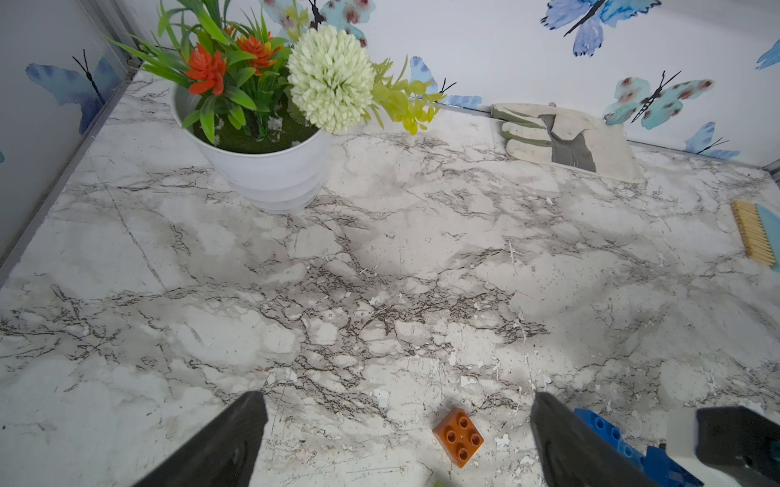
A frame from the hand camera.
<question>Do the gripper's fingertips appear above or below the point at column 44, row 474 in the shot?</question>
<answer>Above.</answer>
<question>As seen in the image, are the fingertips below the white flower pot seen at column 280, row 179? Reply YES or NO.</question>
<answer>YES.</answer>
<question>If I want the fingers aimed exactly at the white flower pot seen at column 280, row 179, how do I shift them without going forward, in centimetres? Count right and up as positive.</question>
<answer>[-10.1, 2.9]</answer>
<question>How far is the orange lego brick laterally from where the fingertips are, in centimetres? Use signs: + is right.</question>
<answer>6.0</answer>
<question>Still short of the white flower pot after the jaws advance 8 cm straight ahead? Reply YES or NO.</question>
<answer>YES.</answer>
